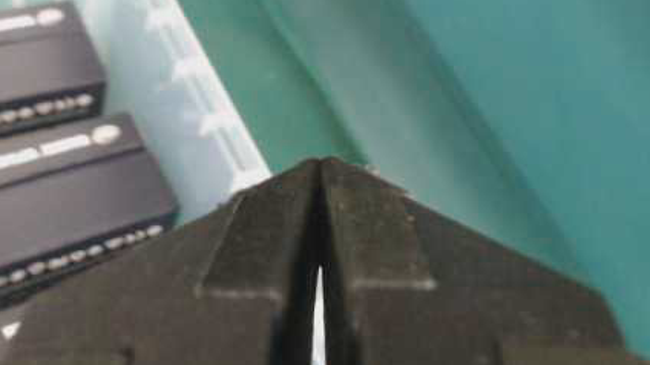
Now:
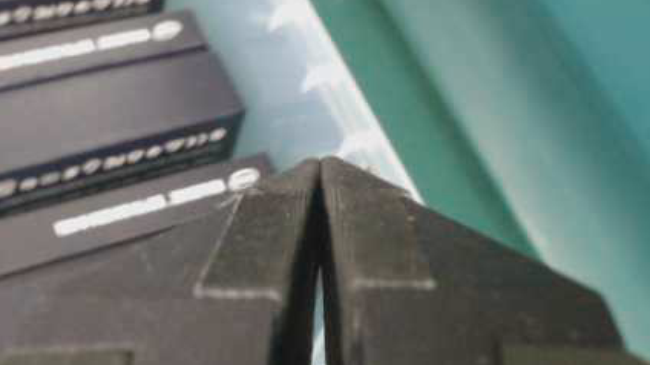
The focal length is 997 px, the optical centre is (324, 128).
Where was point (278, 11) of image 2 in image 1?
[207, 120]
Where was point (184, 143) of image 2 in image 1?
[123, 241]
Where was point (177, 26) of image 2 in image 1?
[115, 130]
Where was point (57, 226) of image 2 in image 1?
[5, 329]
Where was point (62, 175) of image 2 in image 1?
[9, 278]
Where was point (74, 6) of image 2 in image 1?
[17, 114]
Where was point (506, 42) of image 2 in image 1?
[426, 116]
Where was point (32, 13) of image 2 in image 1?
out of view
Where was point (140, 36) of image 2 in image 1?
[80, 141]
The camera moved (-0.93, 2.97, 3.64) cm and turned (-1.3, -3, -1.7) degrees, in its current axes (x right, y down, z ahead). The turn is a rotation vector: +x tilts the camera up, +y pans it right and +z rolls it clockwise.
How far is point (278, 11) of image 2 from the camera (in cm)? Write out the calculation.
In image 1: (207, 120)
Lens distortion: small
Without the rotation = (207, 120) rotated by (1.3, 3, 1.7) degrees = (260, 95)
Parallax in y = 95 − 11 = 84 px
Pixels from centre = 95 − 128 = -33 px
Depth = (focal length × move down − pixels from centre × move ahead) / parallax = (997 × 2.97 − (-33) × 3.64) / 84 = (2961.09 − (-120.12)) / 84 = 3081.21 / 84 = 36.7 cm
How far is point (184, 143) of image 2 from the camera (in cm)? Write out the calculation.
In image 1: (123, 241)
Lens distortion: small
Without the rotation = (123, 241) rotated by (1.3, 3, 1.7) degrees = (174, 212)
Parallax in y = 212 − 143 = 69 px
Pixels from centre = 212 − 128 = 84 px
Depth = (focal length × move down − pixels from centre × move ahead) / parallax = (997 × 2.97 − 84 × 3.64) / 69 = (2961.09 − 305.76) / 69 = 2655.33 / 69 = 38.5 cm
